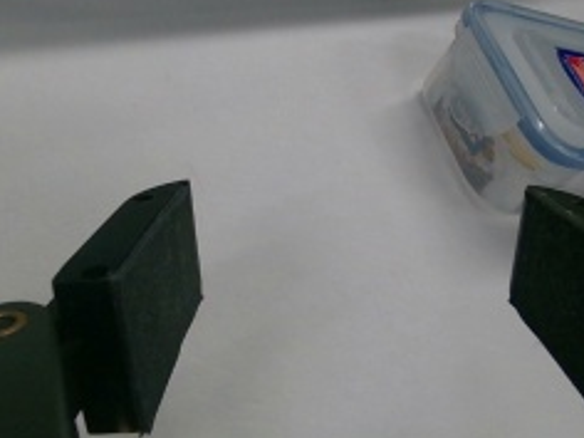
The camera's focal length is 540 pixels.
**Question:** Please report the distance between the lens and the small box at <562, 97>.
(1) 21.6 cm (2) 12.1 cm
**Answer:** 1

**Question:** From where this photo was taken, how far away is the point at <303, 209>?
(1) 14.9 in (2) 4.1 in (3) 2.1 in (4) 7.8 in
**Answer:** 4

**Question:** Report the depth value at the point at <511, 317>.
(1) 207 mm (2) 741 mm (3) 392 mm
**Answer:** 1

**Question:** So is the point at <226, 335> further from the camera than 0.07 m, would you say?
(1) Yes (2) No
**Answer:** 1

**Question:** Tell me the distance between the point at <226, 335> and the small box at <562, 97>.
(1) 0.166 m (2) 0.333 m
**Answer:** 1

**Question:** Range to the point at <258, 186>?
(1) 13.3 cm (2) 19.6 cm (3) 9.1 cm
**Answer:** 2

